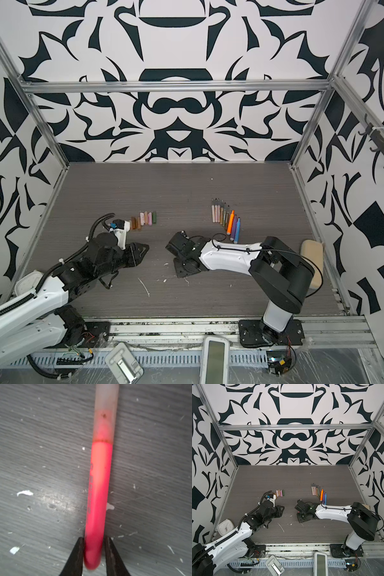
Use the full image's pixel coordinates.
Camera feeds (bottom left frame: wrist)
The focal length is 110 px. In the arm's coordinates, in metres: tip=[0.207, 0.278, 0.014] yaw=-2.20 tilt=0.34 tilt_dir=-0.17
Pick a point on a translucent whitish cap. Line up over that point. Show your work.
Translucent whitish cap: pixel (106, 408)
Going straight down, the gripper lands at: (94, 542)
Offset right in the picture ~ 0.009 m
Offset up in the picture ~ 0.098 m
Picture right, in the arm's axes = (cos(yaw), sin(yaw)) = (cos(-2.20), sin(-2.20)) = (-0.589, -0.808)
Picture up, in the arm's axes = (-sin(yaw), cos(yaw)) = (0.808, -0.589)
Move = offset right * picture right + offset up * picture up = 0.009 * (-0.589, -0.808) + 0.098 * (0.808, -0.589) = (0.074, -0.065) m
Target = tip + move = (0.207, 0.278) + (0.074, -0.065) = (0.281, 0.213) m
Distance to move = sqrt(0.074**2 + (-0.065)**2) = 0.098 m
Already lined up (within 0.02 m)? 0.098 >= 0.02, so no
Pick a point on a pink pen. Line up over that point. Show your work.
Pink pen: pixel (99, 492)
Going straight down, the gripper lands at: (94, 542)
Offset right in the picture ~ 0.006 m
Offset up in the picture ~ 0.045 m
Picture right, in the arm's axes = (cos(yaw), sin(yaw)) = (cos(-2.20), sin(-2.20)) = (-0.589, -0.808)
Picture up, in the arm's axes = (-sin(yaw), cos(yaw)) = (0.808, -0.589)
Move = offset right * picture right + offset up * picture up = 0.006 * (-0.589, -0.808) + 0.045 * (0.808, -0.589) = (0.033, -0.031) m
Target = tip + move = (0.207, 0.278) + (0.033, -0.031) = (0.240, 0.247) m
Distance to move = sqrt(0.033**2 + (-0.031)**2) = 0.045 m
Already lined up (within 0.02 m)? 0.045 >= 0.02, so no
